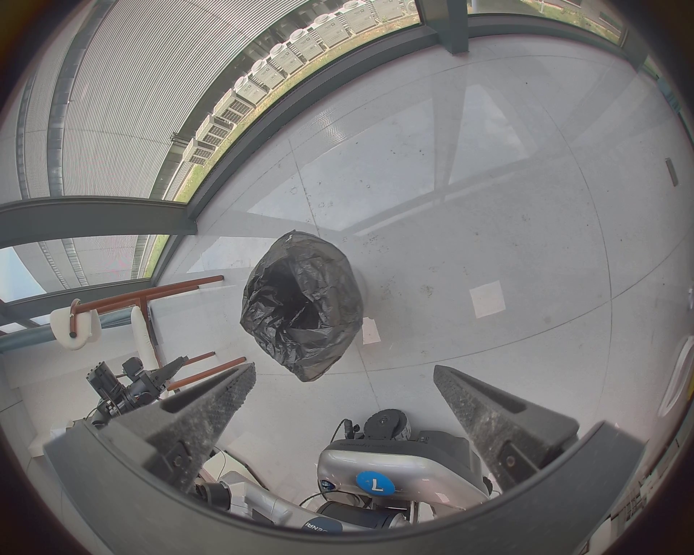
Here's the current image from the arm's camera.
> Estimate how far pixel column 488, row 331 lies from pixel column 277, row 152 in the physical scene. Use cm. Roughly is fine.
89 cm
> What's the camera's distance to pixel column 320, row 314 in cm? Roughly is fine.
32 cm
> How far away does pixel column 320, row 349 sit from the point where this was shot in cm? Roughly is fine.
31 cm
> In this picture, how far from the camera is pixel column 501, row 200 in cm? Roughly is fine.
35 cm
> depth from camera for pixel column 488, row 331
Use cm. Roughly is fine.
40 cm
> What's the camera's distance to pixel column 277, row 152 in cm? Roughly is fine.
59 cm
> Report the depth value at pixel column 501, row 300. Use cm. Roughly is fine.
38 cm
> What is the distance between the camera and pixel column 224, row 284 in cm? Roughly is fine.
81 cm
